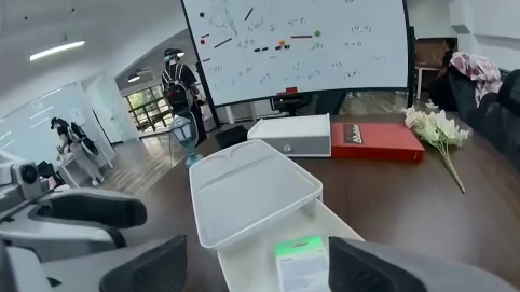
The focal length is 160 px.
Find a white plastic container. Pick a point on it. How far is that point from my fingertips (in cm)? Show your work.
Where the fingertips would meet: at (243, 235), depth ≈ 10.7 cm
White plastic container: at (244, 188), depth ≈ 28.7 cm
Forward = object depth − fingertip depth = 28.7 − 10.7 = 18.0 cm
Right of the fingertips ≈ -0.9 cm
Down from the fingertips ≈ -0.1 cm
Total distance = √(forward² + right² + down²) = √(18.0² + (-0.9)² + (-0.1)²) = 18.0 cm
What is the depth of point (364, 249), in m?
0.064
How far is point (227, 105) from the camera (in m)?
1.058
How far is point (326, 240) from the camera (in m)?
0.228
